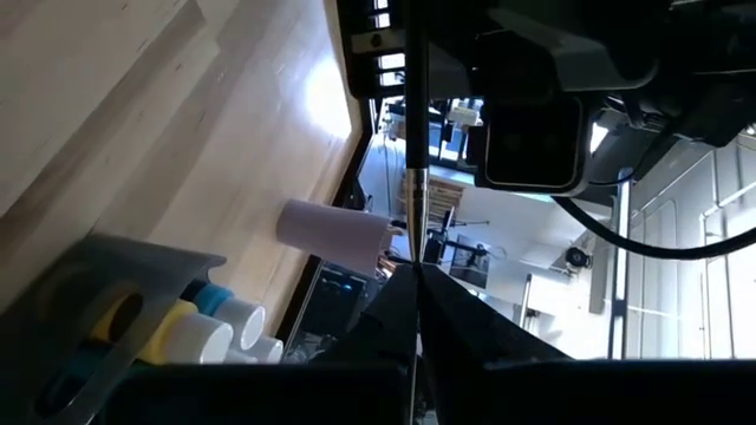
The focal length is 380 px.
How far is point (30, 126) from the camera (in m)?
0.176
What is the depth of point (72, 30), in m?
0.183
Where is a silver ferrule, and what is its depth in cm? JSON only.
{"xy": [416, 188], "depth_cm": 9.9}
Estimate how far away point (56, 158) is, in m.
0.191
